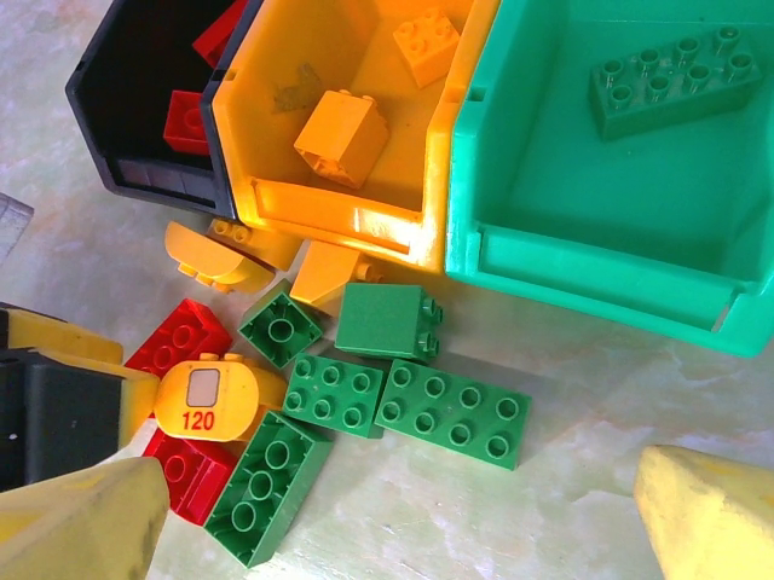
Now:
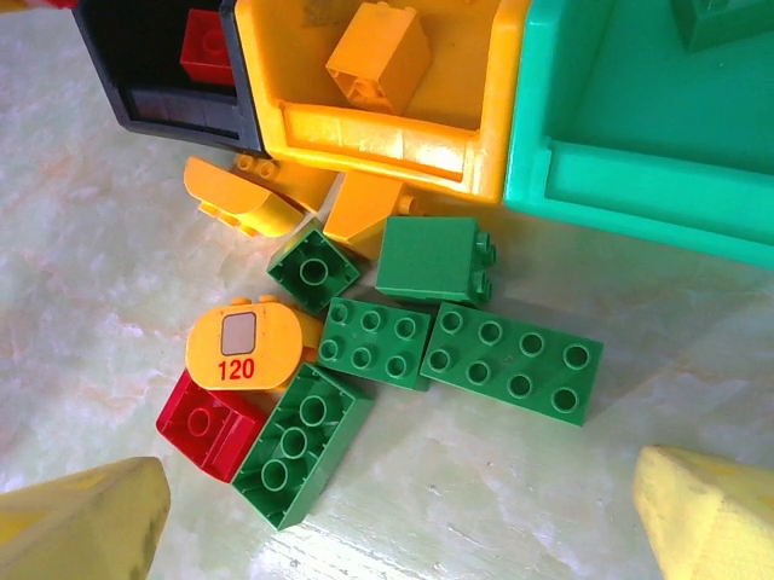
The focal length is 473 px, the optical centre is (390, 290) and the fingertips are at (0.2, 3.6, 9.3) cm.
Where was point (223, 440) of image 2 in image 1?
[197, 485]
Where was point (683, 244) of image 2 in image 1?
[593, 313]
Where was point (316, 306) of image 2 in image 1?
[282, 361]
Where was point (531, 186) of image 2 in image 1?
[466, 261]
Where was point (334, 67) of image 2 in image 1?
[301, 146]
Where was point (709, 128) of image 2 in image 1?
[621, 208]
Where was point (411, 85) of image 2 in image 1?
[370, 161]
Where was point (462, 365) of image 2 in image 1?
[410, 416]
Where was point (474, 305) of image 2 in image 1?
[422, 361]
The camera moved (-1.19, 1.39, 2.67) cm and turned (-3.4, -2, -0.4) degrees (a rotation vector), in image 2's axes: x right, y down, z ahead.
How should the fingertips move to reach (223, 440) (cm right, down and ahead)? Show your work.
Match in image 1: (197, 485)
Lens distortion: small
Without the rotation = (197, 485) rotated by (3.4, 2, 0.4) degrees = (219, 449)
Disparity in y = 449 − 440 = 9 px, too small to triangulate
Estimated depth ≈ 21.4 cm
Right of the camera = (x − centre x) × depth ÷ focal length = (223 − 390) × 21.4 ÷ 473 = -7.6 cm
Down from the camera = (y − centre y) × depth ÷ focal length = (440 − 290) × 21.4 ÷ 473 = 6.8 cm
Offset = (right, down, depth) − fingertips = (-7.6, 6.8, 21.4) − (0.2, 3.6, 9.3) = (-7.8, 3.2, 12.1) cm
Between the fingers? no
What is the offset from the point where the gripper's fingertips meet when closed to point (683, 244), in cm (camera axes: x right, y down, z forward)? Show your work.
Match in image 1: (593, 313)
Lens distortion: small
Without the rotation = (593, 313) rotated by (3.4, 2, 0.4) degrees = (613, 287)
Disparity in x = 613 − 683 = -70 px
Pixels from centre = 613 − 390 = 223 px
Depth = (focal length × move right − pixels from centre × move ahead) ÷ disparity = (473 × (-1.19) − 223 × 2.67) ÷ (-70) = (-562.87 − 595.41) ÷ (-70) = -1158.28 ÷ (-70) = 16.5 cm
Right of the camera = (x − centre x) × depth ÷ focal length = (683 − 390) × 16.5 ÷ 473 = 10.2 cm
Down from the camera = (y − centre y) × depth ÷ focal length = (244 − 290) × 16.5 ÷ 473 = -1.6 cm
Offset = (right, down, depth) − fingertips = (10.2, -1.6, 16.5) − (0.2, 3.6, 9.3) = (10.0, -5.2, 7.2) cm
Between the fingers? no
